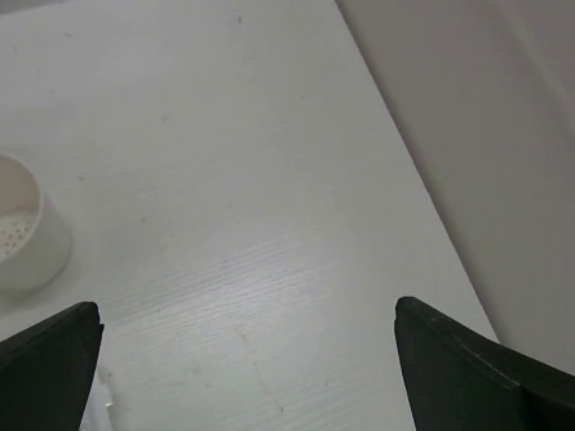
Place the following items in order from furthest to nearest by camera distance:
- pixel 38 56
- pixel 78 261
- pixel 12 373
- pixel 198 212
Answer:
pixel 38 56, pixel 198 212, pixel 78 261, pixel 12 373

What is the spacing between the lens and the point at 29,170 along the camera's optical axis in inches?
11.88

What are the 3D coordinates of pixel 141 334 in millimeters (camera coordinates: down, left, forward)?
(86, 105, 360)

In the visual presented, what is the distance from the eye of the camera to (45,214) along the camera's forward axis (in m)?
0.302

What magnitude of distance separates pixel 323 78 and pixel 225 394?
0.913 feet

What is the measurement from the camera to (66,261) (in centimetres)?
36.5

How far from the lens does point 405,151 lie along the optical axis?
443 millimetres

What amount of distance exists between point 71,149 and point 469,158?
308 mm

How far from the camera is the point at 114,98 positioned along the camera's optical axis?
422mm

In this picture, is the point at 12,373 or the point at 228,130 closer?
the point at 12,373

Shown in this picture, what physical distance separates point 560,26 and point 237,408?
30.9 cm

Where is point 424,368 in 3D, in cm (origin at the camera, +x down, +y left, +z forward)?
(3.7, -3.3, 12.1)

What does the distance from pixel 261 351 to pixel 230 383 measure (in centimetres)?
3.2

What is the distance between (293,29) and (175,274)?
9.78 inches

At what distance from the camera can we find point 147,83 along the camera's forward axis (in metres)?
0.431

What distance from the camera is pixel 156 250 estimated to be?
1.255ft

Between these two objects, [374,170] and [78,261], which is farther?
[374,170]

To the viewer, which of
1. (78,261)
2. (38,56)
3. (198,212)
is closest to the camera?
(78,261)

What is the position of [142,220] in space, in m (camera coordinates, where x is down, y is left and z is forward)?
(0.004, 0.111, 0.389)

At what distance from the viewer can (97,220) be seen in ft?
1.261

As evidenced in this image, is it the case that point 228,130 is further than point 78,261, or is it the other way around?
point 228,130

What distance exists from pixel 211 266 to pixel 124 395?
111 mm

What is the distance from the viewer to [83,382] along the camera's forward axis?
0.129m
